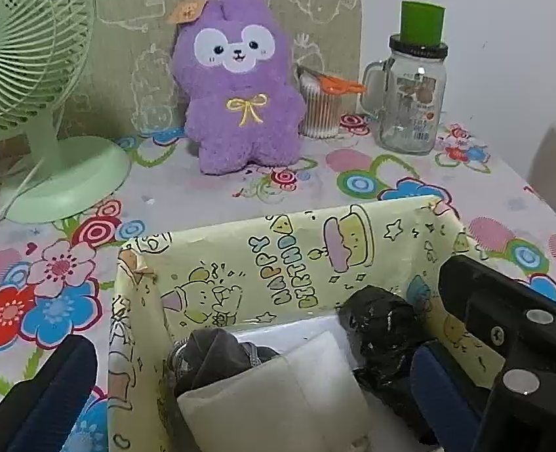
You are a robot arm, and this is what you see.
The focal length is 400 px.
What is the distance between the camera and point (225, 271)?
about 22.7 cm
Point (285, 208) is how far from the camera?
about 39.7 cm
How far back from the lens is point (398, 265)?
about 26.1 cm
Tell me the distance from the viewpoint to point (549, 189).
about 79.4 cm
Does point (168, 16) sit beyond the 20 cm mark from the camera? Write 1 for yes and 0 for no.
1
